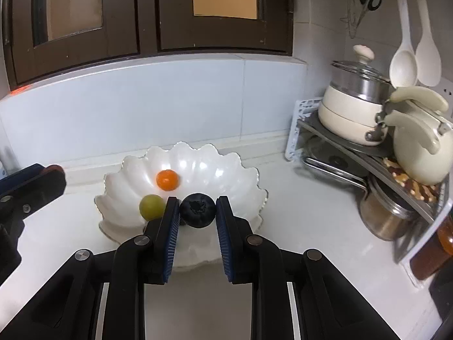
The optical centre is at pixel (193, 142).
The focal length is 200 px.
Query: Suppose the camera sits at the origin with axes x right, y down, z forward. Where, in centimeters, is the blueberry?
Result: (0.1, 3.5, 11.6)
